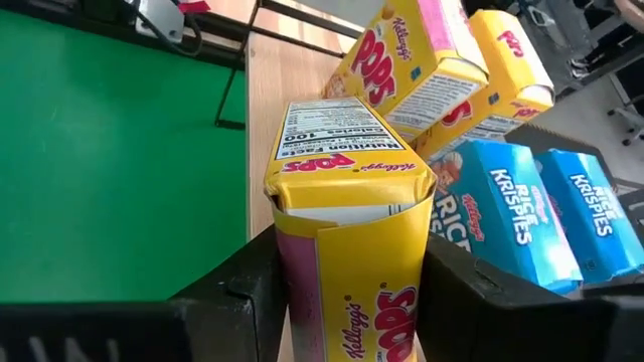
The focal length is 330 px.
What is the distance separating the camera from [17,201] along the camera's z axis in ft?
0.914

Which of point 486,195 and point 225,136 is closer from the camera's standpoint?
point 486,195

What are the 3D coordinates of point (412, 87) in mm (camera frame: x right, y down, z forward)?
(52, -51, 182)

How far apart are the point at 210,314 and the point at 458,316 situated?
5.1 centimetres

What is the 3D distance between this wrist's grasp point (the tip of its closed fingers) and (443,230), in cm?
7.7

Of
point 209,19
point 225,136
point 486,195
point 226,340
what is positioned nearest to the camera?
point 226,340

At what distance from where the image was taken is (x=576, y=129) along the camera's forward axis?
2890 millimetres

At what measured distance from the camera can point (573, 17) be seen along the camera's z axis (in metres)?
2.634

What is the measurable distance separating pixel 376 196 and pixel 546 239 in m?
0.111

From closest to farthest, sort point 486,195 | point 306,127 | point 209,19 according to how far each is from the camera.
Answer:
point 306,127 < point 486,195 < point 209,19

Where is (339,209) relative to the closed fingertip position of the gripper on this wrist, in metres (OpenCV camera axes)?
(-0.006, -0.012, -0.038)

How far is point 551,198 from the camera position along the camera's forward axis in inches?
7.23

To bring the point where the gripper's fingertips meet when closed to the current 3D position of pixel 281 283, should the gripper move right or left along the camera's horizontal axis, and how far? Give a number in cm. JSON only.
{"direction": "left", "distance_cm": 2.0}

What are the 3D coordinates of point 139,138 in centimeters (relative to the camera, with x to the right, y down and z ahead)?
(-19.2, -4.4, 34.8)

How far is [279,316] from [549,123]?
3.301m

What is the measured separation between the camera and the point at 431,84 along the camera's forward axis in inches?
7.02

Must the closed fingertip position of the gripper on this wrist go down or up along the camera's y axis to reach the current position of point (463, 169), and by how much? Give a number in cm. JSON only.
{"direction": "up", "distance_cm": 2.3}

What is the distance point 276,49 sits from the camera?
0.940 feet

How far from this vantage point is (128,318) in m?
0.034

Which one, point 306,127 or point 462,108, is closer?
point 306,127

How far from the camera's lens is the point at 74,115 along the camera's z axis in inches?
12.87

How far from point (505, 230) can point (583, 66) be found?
12.187 feet

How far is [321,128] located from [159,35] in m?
0.364

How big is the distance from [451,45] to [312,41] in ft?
0.554

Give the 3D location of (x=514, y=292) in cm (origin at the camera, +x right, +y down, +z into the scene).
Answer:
(3.7, 2.1, 6.1)

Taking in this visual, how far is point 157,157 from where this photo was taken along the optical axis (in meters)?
0.348

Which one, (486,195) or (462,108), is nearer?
(486,195)
